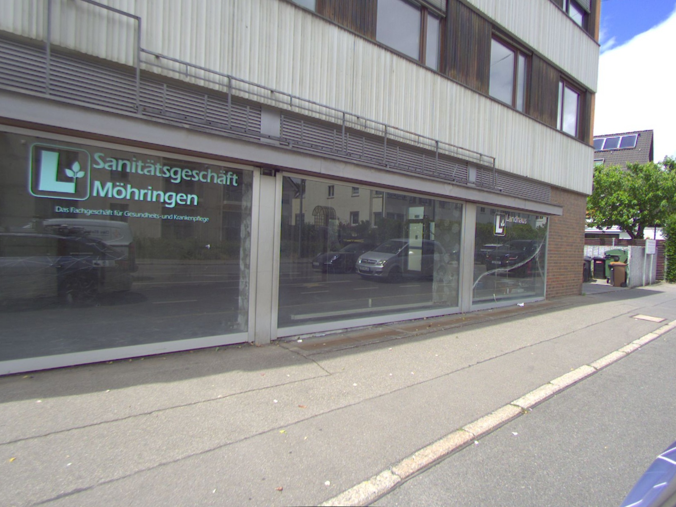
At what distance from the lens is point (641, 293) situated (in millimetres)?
14167

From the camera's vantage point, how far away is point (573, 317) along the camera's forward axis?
8709 millimetres

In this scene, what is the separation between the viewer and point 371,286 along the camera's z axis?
465 inches

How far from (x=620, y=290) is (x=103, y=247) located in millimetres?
16075

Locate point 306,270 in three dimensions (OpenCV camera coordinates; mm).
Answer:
(-952, 494, 12886)

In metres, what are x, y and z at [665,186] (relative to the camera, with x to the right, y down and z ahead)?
(15.21, -3.01, 19.57)

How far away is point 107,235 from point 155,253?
1.17 m

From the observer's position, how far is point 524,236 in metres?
14.8

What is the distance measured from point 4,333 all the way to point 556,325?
8404 millimetres

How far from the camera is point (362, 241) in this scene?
67.1 feet

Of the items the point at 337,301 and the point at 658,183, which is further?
the point at 658,183

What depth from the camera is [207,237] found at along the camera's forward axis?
10.9 meters

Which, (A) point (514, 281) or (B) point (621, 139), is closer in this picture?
(A) point (514, 281)

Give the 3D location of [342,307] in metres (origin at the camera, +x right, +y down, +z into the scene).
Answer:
(0.08, 0.98, 7.87)

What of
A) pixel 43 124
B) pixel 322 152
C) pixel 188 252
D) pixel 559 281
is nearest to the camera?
pixel 43 124

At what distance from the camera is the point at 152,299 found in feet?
26.4

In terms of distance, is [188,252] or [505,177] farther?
[188,252]

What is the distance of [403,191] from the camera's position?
746 centimetres

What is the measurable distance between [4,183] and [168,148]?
4550 millimetres

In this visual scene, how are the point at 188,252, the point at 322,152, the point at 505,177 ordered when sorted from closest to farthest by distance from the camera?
the point at 322,152 → the point at 505,177 → the point at 188,252

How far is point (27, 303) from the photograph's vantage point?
281 inches

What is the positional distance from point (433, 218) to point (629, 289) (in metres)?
11.1

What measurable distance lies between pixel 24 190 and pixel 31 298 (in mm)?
1871
